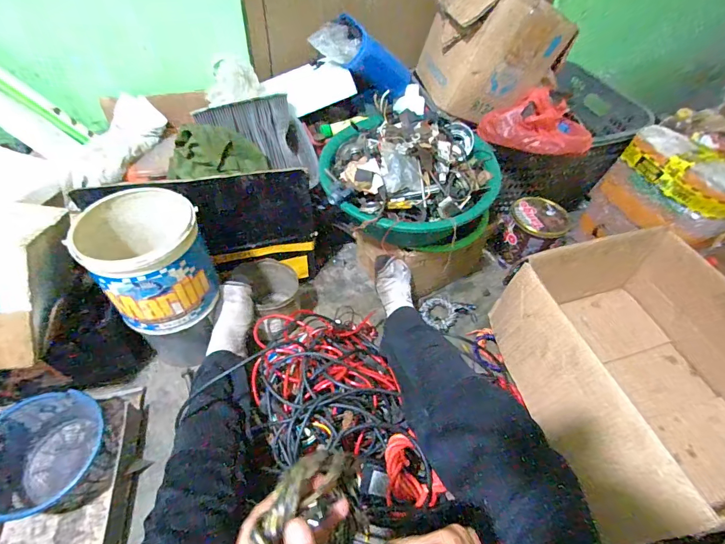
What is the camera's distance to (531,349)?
2.431 ft

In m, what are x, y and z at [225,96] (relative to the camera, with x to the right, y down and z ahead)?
(-0.319, -0.407, 0.888)

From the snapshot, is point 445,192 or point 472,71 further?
point 472,71

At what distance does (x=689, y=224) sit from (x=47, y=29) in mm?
1435

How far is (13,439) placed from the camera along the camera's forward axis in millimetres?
657

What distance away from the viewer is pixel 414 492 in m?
0.580

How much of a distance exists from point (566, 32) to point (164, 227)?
92.9 centimetres

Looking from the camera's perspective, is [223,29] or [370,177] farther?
[223,29]

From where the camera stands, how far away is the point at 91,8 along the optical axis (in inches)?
30.87

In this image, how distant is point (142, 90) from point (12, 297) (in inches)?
23.42

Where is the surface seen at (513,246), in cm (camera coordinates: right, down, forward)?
(39.5, -6.6, 99.8)

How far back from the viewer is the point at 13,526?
0.625 m

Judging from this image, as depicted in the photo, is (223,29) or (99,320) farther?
(223,29)

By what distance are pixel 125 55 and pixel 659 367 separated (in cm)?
136.7

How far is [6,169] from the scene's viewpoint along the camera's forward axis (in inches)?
29.73

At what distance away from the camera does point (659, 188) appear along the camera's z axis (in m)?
0.895

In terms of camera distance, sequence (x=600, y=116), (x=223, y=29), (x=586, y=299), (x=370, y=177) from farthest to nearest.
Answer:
(x=600, y=116)
(x=586, y=299)
(x=223, y=29)
(x=370, y=177)

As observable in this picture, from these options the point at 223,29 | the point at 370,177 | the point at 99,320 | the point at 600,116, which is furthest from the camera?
the point at 600,116

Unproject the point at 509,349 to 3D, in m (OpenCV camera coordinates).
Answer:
(0.304, 0.159, 0.788)

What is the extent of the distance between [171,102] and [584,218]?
1.162 meters

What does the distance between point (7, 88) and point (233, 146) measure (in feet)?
1.385

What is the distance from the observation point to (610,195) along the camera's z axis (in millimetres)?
1031

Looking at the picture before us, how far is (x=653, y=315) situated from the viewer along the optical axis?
897mm
